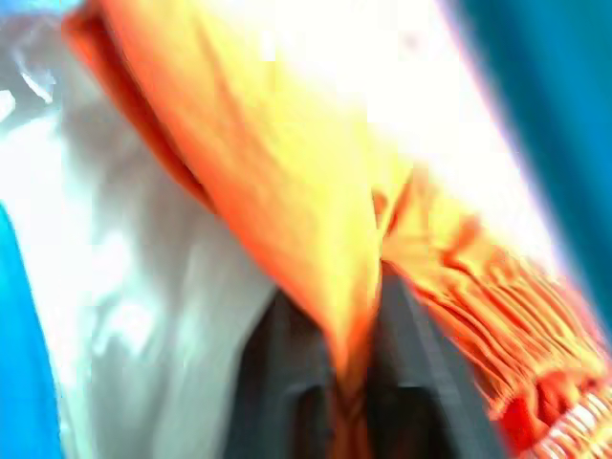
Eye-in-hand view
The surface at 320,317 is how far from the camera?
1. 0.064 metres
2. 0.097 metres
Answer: 1
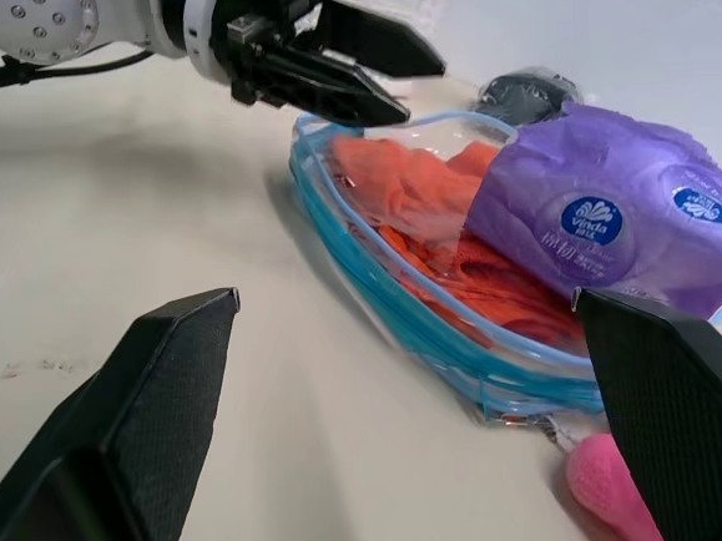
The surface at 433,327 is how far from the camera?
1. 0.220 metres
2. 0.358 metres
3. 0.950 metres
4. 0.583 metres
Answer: 1
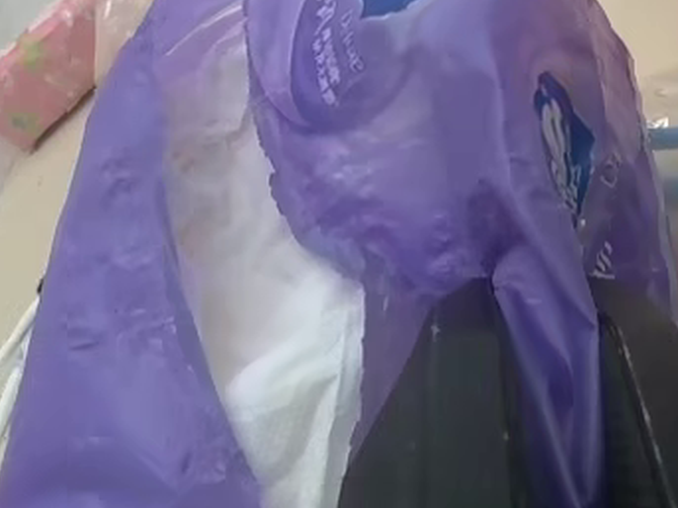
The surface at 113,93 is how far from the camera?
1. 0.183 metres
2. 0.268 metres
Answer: 1
